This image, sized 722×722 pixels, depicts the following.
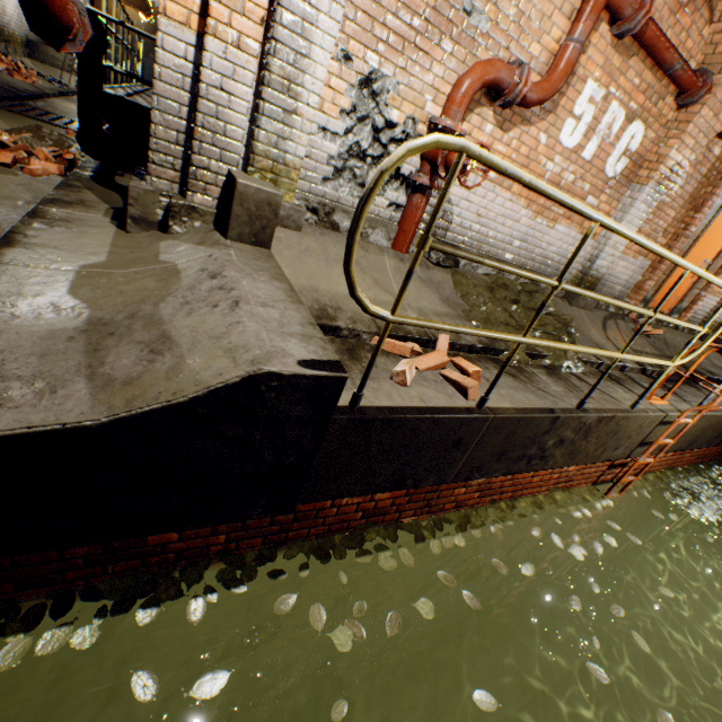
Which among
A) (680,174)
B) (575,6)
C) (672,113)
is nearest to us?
(575,6)

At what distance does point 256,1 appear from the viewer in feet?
8.09

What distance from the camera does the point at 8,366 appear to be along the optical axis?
147cm

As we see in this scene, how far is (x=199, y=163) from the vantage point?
2846mm

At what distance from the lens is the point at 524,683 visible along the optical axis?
5.71m

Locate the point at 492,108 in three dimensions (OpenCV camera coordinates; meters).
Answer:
(1.32, -2.54, 3.63)

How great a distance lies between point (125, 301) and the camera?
205cm

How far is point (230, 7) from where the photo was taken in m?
2.43

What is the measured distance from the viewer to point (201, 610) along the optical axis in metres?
1.97

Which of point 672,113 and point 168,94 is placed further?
point 672,113

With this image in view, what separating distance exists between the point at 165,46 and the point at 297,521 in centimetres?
339

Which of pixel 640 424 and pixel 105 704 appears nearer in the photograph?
pixel 105 704

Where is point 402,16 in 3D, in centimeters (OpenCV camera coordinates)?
(33, -278, 292)

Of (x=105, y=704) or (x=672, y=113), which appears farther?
(x=672, y=113)

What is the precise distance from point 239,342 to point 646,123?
5798 mm

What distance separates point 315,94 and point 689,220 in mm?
6433

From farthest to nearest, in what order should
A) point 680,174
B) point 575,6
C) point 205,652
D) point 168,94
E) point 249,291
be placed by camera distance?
point 680,174 > point 575,6 > point 205,652 > point 168,94 > point 249,291

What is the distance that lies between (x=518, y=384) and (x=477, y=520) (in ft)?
4.26

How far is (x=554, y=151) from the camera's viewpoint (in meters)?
4.21

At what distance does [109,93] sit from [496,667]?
9.70 metres

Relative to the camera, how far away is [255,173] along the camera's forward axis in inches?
117

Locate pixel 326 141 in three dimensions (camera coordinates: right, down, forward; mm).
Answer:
(-306, -1950, 3209)

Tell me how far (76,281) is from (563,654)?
875 cm
